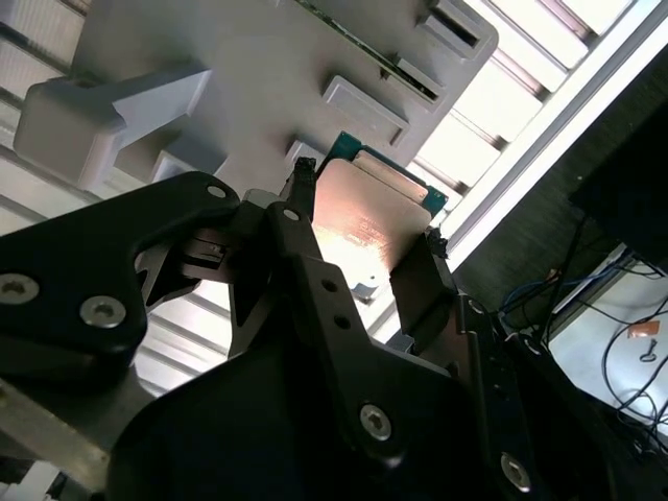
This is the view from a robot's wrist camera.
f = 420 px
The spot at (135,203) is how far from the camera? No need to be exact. Depth: 9 cm.
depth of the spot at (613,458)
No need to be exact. Approximately 8 cm.
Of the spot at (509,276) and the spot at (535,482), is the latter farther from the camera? No
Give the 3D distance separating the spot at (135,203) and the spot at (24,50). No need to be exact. Around 26 cm, point to point.
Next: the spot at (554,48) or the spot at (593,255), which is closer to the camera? The spot at (554,48) is the nearer one.
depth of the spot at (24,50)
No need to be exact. I'd say 26 cm.
